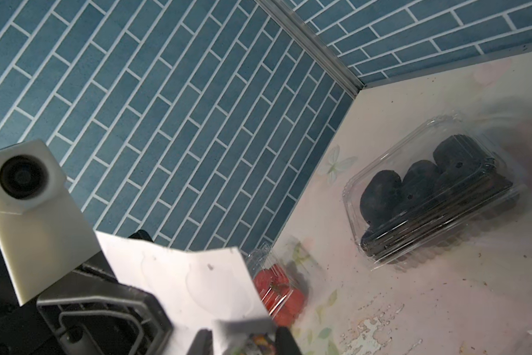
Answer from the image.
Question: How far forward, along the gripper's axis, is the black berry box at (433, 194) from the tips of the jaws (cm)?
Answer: 25.7 cm or so.

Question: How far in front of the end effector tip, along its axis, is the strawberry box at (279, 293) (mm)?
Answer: About 308 mm along the axis.

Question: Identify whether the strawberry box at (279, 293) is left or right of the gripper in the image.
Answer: Right, I think.

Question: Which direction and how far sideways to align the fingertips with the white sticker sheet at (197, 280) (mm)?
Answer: 12 mm to the left, approximately.

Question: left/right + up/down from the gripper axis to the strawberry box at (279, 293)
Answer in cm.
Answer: The in-plane displacement from the gripper axis to the strawberry box at (279, 293) amounts to 7.3 cm to the right and 31.9 cm down.

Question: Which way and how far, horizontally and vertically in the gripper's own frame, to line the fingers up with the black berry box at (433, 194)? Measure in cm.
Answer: You'd move 24.5 cm to the right and 10.1 cm down.

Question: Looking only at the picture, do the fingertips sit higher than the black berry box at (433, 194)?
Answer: No.

